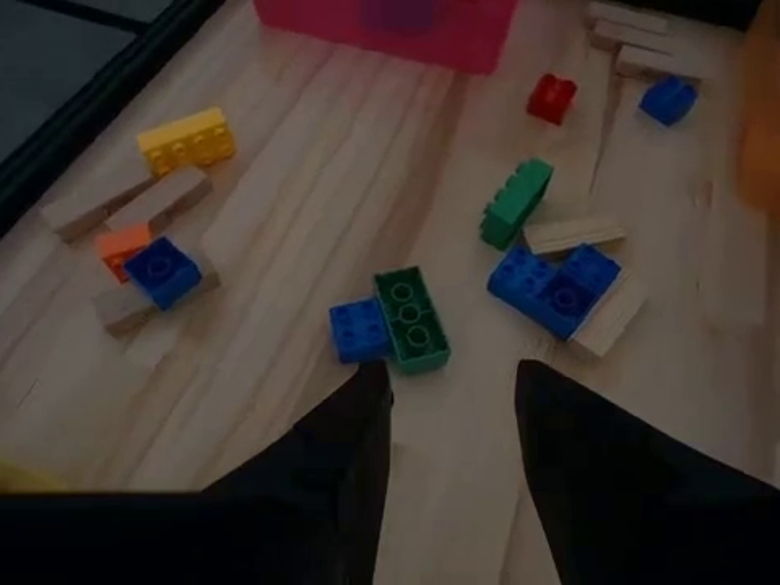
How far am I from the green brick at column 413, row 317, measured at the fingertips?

0.220 m.

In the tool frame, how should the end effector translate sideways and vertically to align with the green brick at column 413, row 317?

0.009 m to the left, 0.069 m down.

